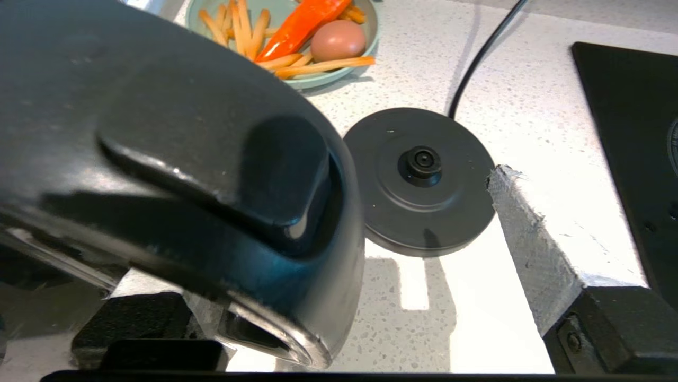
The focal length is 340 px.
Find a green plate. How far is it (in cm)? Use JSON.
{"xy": [339, 74], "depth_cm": 32.6}
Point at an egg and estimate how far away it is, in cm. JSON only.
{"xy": [338, 40], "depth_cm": 33.0}
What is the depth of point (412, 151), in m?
0.28
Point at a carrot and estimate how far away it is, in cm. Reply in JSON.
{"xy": [302, 24], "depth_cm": 33.9}
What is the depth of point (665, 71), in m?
0.40
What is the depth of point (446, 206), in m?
0.27
